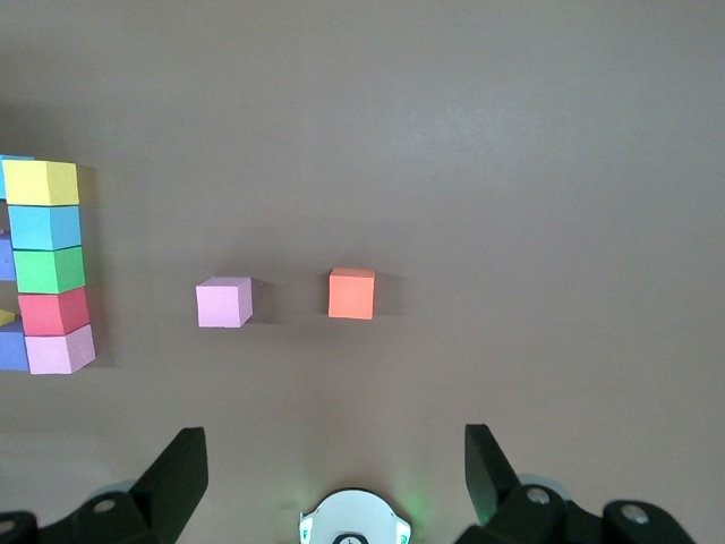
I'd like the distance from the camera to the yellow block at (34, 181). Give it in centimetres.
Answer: The yellow block at (34, 181) sits about 59.2cm away.
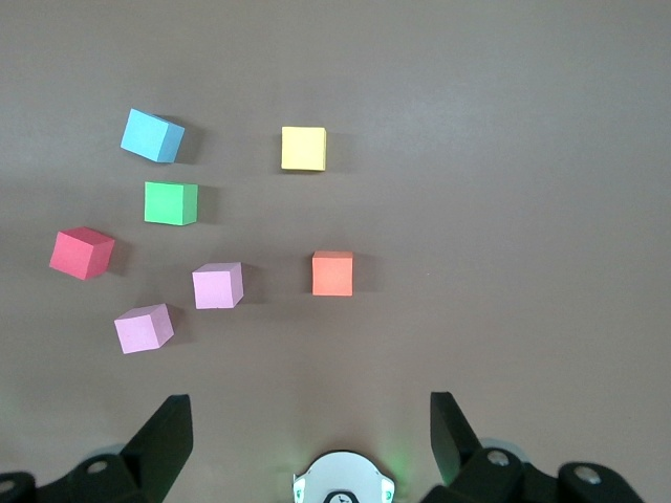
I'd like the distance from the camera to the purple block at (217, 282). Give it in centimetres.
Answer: The purple block at (217, 282) sits about 62.9cm away.
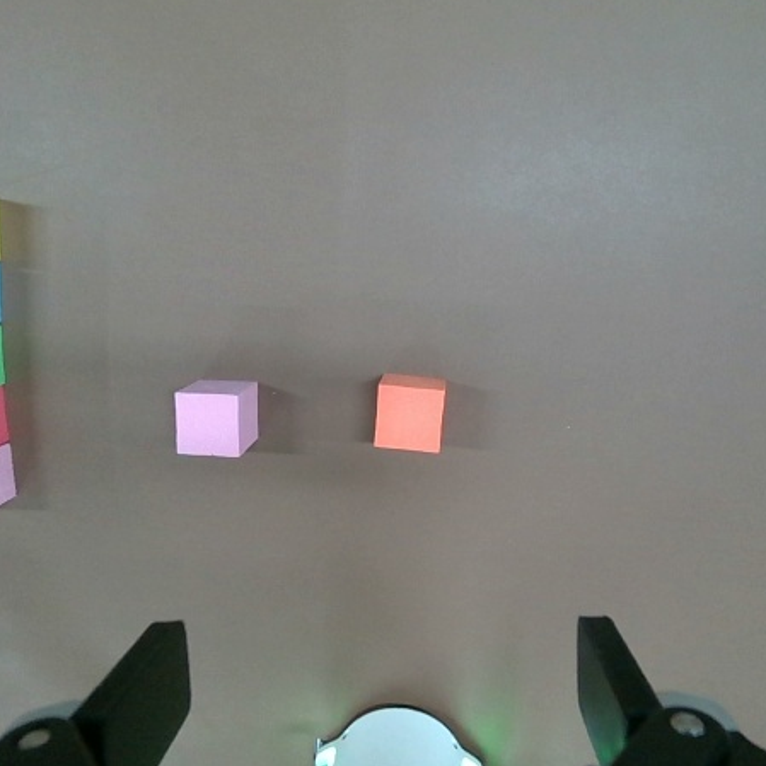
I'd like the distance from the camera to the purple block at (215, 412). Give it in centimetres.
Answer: The purple block at (215, 412) sits about 60.8cm away.
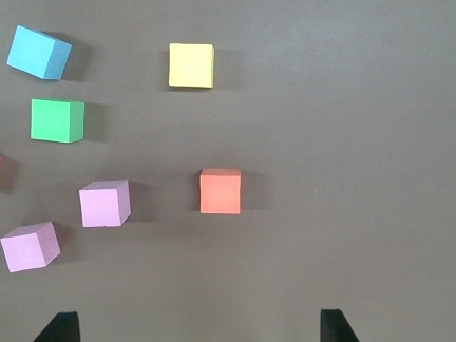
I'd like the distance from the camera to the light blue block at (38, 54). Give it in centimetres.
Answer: The light blue block at (38, 54) sits about 59.4cm away.
